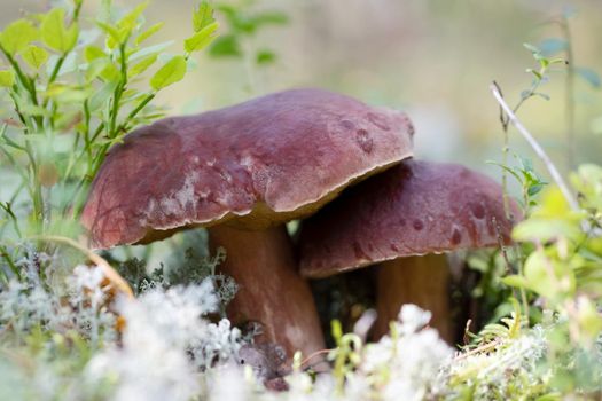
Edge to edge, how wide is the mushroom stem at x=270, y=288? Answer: 3.8 cm
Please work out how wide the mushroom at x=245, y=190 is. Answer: 13.7 cm
